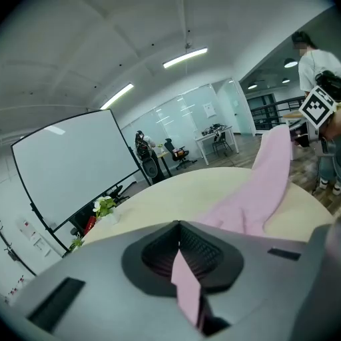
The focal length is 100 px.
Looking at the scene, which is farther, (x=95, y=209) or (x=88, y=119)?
(x=88, y=119)

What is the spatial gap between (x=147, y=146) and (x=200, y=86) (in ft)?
9.259

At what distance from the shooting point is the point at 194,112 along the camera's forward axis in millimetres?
3139

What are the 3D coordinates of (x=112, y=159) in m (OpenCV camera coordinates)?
(-0.655, -0.124, 1.048)

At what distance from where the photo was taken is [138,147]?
2183mm

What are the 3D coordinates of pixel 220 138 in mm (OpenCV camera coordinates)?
(1431, -935, 2607)

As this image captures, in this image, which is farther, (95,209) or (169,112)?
(169,112)

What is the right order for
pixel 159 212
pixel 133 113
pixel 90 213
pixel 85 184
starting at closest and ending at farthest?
pixel 159 212
pixel 85 184
pixel 90 213
pixel 133 113

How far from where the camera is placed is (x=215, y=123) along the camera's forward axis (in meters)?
3.116

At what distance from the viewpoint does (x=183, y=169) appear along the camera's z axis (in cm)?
322.4

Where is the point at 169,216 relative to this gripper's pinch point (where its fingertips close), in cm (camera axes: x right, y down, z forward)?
(-1.9, 10.9, 23.2)

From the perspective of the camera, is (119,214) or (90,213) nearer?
(119,214)

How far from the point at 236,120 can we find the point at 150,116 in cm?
364.3

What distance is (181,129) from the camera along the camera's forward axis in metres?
3.418

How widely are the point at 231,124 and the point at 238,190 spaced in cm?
475.2

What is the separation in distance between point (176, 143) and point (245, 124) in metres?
2.830

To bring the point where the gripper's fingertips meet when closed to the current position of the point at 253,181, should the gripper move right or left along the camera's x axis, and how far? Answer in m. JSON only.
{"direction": "right", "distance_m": 0.265}

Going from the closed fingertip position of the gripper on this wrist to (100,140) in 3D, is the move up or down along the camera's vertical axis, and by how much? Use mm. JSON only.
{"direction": "up", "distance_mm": 381}

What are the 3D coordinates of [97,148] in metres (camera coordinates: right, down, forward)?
(-0.778, -0.239, 0.938)

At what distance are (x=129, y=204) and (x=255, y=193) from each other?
2.098 ft

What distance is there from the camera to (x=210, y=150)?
3.450m

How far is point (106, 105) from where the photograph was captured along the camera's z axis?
7.853 ft

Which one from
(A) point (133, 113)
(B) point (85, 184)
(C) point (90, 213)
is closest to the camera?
(B) point (85, 184)

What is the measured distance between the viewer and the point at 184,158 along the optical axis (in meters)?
3.507

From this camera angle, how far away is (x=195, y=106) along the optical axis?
306.3cm

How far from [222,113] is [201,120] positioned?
2.624 ft

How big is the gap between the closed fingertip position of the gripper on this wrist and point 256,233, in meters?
0.179
